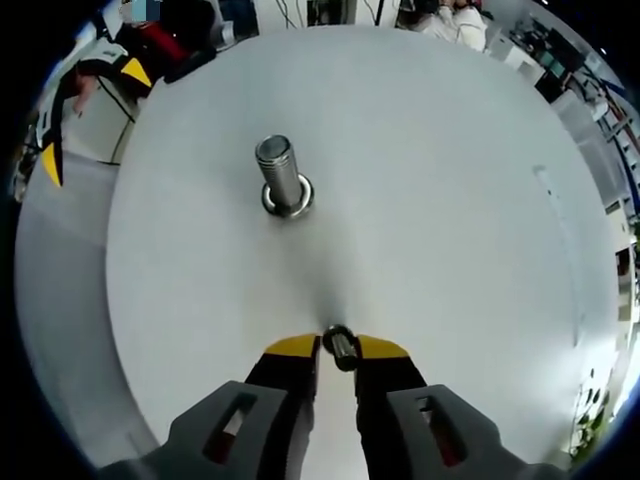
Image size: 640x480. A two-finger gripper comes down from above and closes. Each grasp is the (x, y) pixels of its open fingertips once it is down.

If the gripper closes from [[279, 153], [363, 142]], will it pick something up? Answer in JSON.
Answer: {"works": false, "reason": "slips"}

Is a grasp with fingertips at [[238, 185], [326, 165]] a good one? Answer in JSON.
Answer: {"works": true}

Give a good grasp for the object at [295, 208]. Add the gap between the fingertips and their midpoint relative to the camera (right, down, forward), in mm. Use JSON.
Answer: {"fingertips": [[234, 197], [333, 168]], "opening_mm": 64, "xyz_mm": [-26, -38, 122]}

